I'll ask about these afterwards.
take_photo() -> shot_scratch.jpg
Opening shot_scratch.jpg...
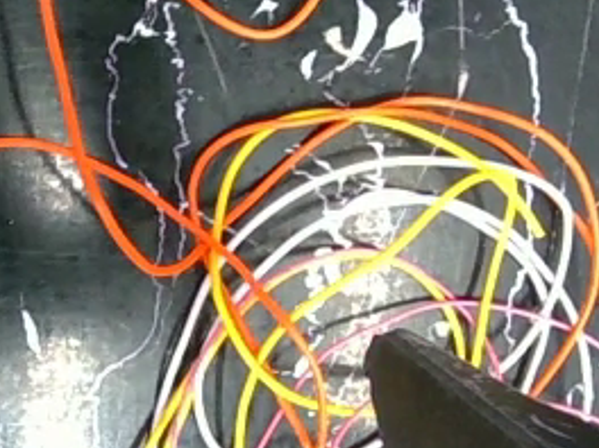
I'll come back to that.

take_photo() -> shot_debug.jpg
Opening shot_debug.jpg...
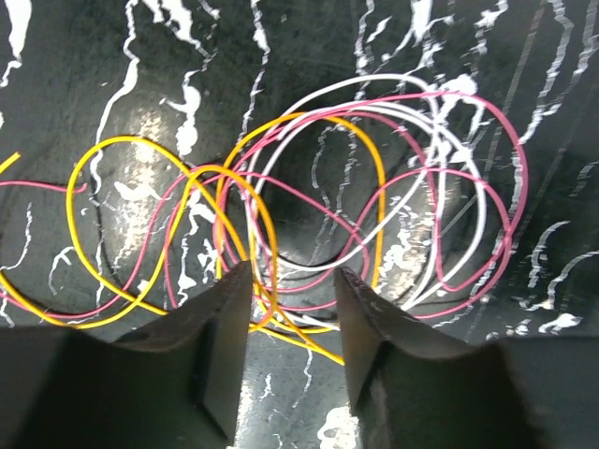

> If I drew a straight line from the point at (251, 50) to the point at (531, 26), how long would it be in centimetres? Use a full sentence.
The Euclidean distance from the point at (251, 50) to the point at (531, 26) measures 12.2cm.
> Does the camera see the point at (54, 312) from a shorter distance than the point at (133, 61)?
no
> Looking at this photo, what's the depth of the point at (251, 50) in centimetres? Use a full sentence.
The distance from the camera to the point at (251, 50) is 15.0cm.
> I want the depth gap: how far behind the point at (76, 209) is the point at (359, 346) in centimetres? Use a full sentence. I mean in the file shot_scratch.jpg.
Seen from the camera, the point at (359, 346) lies further off than the point at (76, 209) by about 3.4cm.
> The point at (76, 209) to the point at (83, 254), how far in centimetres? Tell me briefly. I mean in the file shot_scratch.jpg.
The point at (76, 209) and the point at (83, 254) are 1.0cm apart.
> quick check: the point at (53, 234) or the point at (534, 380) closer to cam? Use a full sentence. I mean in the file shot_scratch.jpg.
Weighing the point at (53, 234) against the point at (534, 380) for camera distance, the nearer is the point at (53, 234).
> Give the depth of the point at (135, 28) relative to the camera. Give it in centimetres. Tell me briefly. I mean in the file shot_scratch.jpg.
The camera depth at the point at (135, 28) is 18.4cm.
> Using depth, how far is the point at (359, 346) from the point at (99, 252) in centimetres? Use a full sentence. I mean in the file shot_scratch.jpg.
In the real scene, the point at (359, 346) and the point at (99, 252) are separated by 7.0cm, point to point.
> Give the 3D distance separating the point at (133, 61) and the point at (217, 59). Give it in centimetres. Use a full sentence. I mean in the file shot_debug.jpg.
Measured point to point, the point at (133, 61) and the point at (217, 59) are 3.4cm apart.
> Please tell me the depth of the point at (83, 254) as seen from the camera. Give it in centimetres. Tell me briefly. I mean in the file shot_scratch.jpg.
The point at (83, 254) is at a depth of 18.9cm.
